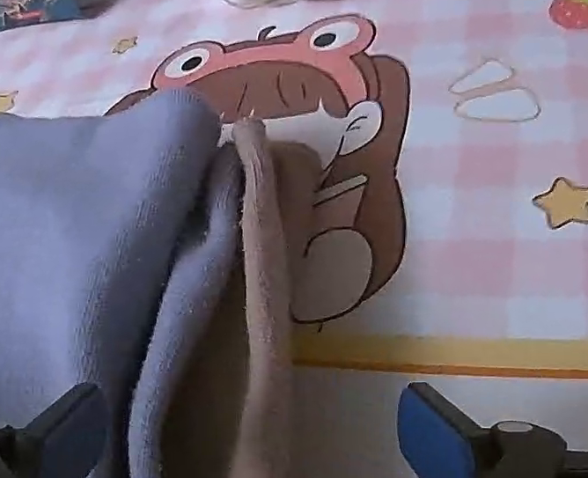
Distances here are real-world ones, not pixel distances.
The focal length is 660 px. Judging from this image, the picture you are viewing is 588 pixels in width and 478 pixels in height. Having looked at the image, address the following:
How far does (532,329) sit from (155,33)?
0.34 m

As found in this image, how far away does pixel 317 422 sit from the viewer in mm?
217

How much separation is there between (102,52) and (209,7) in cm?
8.6

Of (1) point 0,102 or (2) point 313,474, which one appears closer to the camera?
(2) point 313,474

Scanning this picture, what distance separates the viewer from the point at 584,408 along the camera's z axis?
0.19m

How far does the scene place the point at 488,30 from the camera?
0.33 meters

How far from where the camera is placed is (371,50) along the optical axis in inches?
13.60

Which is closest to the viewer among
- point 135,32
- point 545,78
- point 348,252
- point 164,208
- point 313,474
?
point 313,474

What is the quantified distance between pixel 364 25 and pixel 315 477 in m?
0.26

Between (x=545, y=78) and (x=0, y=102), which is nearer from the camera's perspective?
(x=545, y=78)

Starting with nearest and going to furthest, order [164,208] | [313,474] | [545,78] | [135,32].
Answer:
[313,474] < [164,208] < [545,78] < [135,32]

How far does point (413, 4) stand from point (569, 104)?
128mm

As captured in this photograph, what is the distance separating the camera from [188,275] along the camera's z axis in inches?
8.39

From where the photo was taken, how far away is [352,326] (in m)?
0.24

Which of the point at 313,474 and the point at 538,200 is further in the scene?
the point at 538,200

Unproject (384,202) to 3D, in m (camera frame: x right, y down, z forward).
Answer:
(0.038, -0.015, 0.272)

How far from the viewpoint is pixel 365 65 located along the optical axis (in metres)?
0.34

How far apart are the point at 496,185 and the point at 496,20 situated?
0.12m

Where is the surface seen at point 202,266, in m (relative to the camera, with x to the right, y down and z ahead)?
(-0.030, 0.009, 0.216)

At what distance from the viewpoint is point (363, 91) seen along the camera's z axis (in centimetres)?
32.5

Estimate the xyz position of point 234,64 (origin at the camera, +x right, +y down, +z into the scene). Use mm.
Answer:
(-35, -103, 379)

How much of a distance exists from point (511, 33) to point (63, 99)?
0.29m

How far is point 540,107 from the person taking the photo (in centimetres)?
27.9
